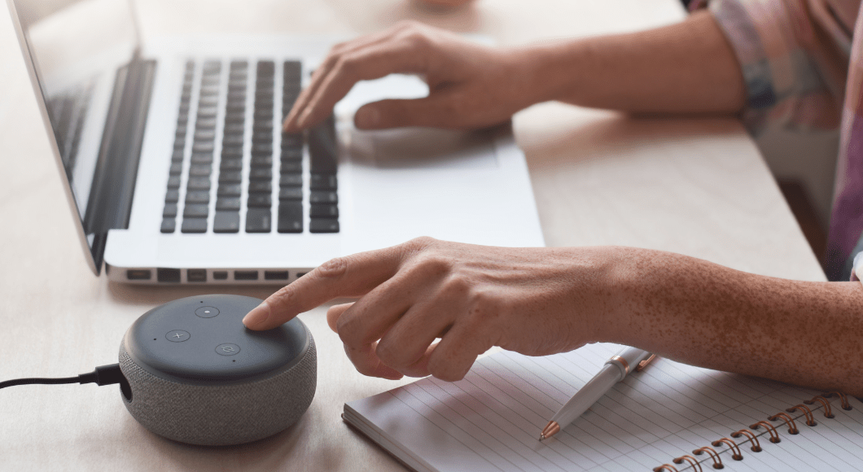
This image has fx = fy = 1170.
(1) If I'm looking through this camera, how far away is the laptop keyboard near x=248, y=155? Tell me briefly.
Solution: 38.7 in or so.
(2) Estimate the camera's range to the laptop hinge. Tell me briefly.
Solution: Approximately 38.2 in.
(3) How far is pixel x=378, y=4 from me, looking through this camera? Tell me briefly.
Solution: Somewhere near 54.1 in.
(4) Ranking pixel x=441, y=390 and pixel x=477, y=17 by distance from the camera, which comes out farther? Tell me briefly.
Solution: pixel x=477, y=17
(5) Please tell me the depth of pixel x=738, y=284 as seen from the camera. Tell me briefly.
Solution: Depth: 31.9 in.
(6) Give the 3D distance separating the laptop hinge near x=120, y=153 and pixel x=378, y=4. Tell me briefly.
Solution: Roughly 19.4 in.
